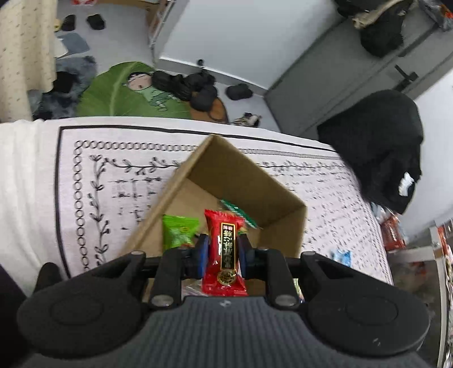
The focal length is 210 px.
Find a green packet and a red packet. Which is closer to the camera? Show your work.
Green packet: pixel (178, 231), depth ≈ 22.9 cm
Red packet: pixel (224, 252), depth ≈ 13.2 cm
Depths: 13.2 < 22.9
Answer: red packet
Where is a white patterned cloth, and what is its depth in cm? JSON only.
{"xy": [93, 175], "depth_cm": 21.8}
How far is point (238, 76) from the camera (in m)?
1.31
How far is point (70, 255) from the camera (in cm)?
16.4
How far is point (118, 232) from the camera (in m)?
0.22
